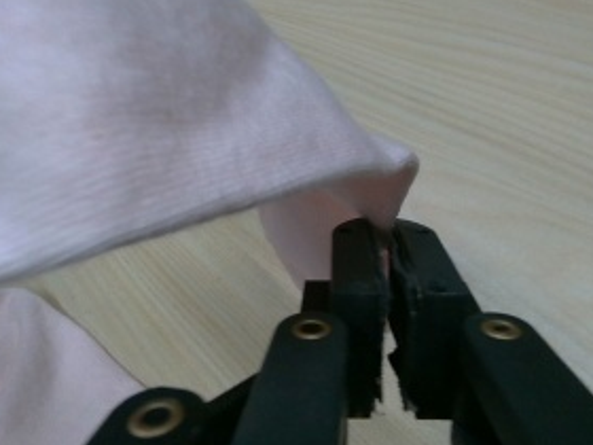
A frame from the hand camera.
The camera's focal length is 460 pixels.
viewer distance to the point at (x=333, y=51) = 28.4 cm.
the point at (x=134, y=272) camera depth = 21.2 cm.
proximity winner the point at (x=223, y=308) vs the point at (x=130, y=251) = The point at (x=223, y=308).
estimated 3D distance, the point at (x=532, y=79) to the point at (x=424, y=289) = 20.1 cm.
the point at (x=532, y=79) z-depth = 22.6 cm.
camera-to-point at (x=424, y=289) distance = 7.4 cm.
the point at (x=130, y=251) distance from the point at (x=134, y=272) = 1.3 cm.
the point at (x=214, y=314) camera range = 18.7 cm.
